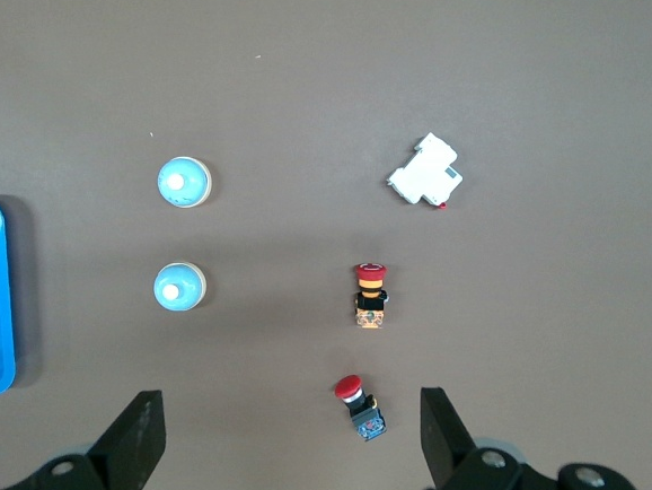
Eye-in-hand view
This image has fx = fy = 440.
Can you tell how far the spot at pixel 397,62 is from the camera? about 532 millimeters
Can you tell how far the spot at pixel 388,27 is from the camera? about 527 millimeters
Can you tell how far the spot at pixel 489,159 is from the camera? about 545 millimeters
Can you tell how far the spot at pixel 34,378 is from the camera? about 598 millimeters
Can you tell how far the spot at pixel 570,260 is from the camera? about 558 millimeters
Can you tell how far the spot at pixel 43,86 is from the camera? about 546 millimeters
